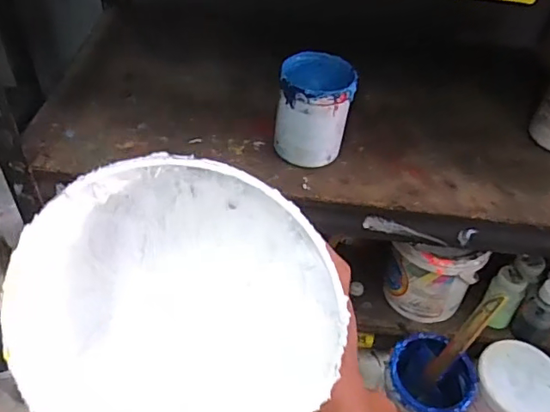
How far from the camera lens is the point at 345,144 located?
0.591m

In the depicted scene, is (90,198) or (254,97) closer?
(90,198)

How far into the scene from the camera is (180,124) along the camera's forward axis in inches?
23.54

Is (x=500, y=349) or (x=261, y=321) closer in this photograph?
(x=261, y=321)

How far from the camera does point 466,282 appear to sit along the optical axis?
0.653 m

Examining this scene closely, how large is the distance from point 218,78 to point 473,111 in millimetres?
328

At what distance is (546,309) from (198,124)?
0.476 meters

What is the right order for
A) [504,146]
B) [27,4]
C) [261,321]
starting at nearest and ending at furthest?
[261,321] → [504,146] → [27,4]

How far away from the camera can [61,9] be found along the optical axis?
32.06 inches

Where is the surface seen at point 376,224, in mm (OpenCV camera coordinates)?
(106, 19, 544)

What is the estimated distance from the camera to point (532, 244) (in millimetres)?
543

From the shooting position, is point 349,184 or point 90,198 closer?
point 90,198

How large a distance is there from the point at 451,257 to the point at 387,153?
0.147 m

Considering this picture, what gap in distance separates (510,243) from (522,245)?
12mm

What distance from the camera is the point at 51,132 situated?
21.93 inches

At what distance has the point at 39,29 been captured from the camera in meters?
0.828

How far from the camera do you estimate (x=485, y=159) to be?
59.0 cm

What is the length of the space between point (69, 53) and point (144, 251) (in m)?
0.685

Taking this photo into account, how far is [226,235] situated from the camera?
277 millimetres

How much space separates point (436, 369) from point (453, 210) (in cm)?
23.4

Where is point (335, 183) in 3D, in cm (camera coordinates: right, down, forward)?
(6.2, -2.3, 53.6)

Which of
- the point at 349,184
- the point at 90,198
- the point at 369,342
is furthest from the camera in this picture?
the point at 369,342

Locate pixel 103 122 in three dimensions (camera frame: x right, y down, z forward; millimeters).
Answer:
(-189, -92, 585)
